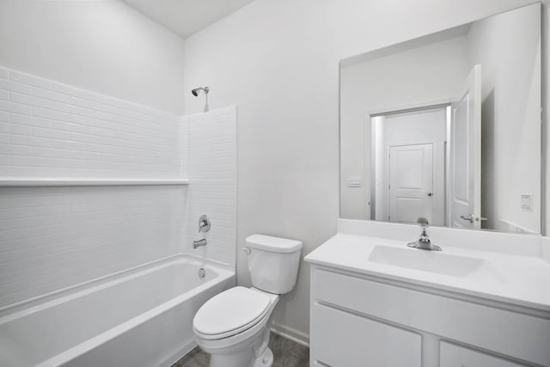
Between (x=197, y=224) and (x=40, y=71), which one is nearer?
(x=40, y=71)

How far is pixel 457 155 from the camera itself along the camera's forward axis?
3.86 ft

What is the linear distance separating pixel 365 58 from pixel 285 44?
0.63 metres

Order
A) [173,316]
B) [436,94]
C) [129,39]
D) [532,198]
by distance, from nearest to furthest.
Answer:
[532,198] < [436,94] < [173,316] < [129,39]

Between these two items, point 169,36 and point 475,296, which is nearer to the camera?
point 475,296

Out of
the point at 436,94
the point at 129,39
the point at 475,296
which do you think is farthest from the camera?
the point at 129,39

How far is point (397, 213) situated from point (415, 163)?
30 cm

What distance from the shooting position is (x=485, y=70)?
3.61 feet

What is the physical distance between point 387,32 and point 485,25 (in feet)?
1.48

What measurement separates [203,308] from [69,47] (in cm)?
200

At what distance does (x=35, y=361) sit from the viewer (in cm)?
128

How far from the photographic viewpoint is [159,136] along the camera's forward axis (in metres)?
2.14

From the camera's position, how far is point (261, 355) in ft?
4.72

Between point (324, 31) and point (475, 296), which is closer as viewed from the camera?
point (475, 296)

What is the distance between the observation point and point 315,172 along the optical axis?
158 cm

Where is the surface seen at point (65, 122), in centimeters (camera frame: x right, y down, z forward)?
(-145, -42, 157)

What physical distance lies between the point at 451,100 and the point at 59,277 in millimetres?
2629

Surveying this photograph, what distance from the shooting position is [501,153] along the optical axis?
1.08 metres

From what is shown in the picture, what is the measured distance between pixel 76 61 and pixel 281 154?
1624 millimetres

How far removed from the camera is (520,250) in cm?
102

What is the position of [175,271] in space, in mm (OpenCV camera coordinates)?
(-938, 828, 2137)

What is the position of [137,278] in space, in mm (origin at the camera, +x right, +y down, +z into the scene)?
(-1136, 778, 1861)

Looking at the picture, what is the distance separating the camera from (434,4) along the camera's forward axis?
120 cm
